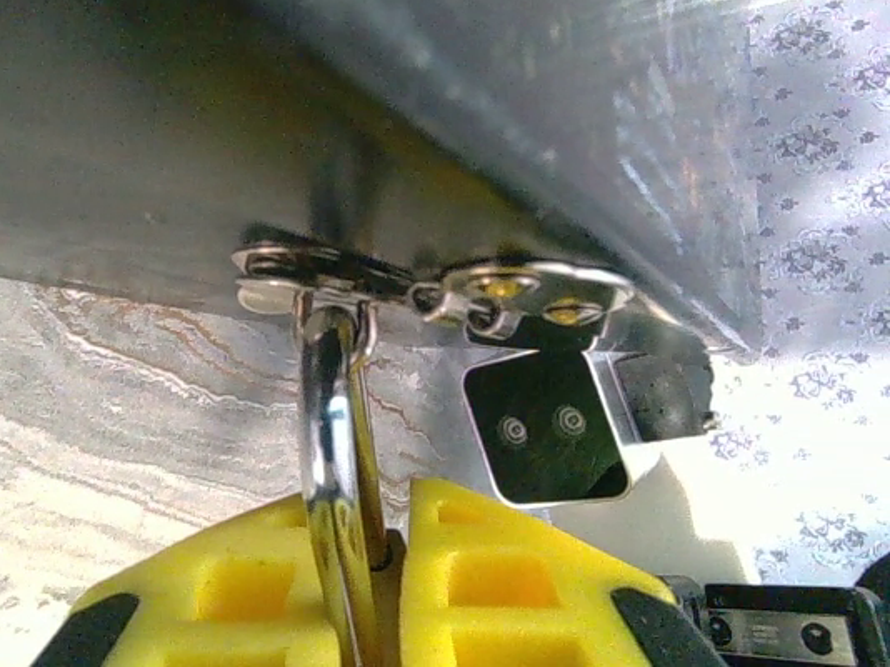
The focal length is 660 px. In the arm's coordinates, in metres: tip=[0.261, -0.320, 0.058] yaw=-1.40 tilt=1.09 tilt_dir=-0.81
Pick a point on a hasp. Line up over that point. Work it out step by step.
Hasp: at (424, 282)
Going straight down, the gripper lands at: (170, 474)
Error right in the picture ≈ -0.010 m (measured in the arm's xy plane; from this camera angle, the point appears right of the landing spot)
Error up in the picture ≈ 0.032 m
Picture right, in the arm's axes = (cos(yaw), sin(yaw)) = (cos(-1.40), sin(-1.40)) = (0.170, -0.985)
Picture up, in the arm's axes = (-sin(yaw), cos(yaw)) = (0.985, 0.170)
Move = error right × picture right + error up × picture up = -0.010 × (0.170, -0.985) + 0.032 × (0.985, 0.170) = (0.030, 0.015) m
Goal = tip + move = (0.261, -0.320) + (0.030, 0.015) = (0.291, -0.305) m
Distance to move = √(0.030² + 0.015²) = 0.034 m
Lined up already (within 0.02 m)? 0.034 ≥ 0.02, so no
